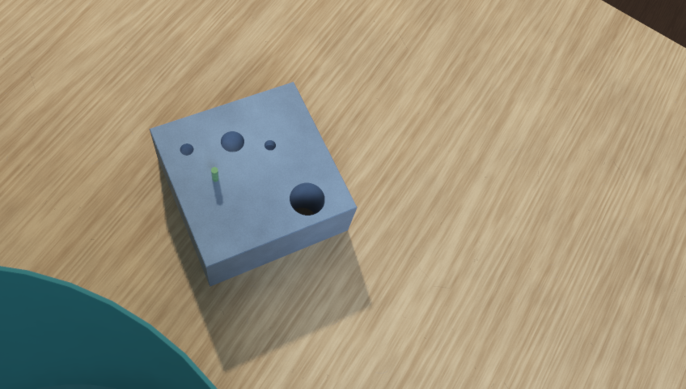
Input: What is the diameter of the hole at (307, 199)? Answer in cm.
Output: 2.4 centimetres
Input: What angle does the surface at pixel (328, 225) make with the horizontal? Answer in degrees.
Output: 90°
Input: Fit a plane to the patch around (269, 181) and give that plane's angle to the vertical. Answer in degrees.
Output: 90°
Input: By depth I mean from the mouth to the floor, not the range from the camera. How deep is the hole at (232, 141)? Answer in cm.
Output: 0.9 centimetres
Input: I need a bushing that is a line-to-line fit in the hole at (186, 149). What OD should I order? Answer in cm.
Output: 0.9 centimetres
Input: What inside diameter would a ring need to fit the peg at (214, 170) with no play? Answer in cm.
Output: 0.4 centimetres
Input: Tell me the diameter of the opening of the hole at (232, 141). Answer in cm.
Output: 1.6 centimetres
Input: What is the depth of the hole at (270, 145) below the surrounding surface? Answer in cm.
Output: 0.7 centimetres
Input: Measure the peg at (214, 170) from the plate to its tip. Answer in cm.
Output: 1.3 centimetres
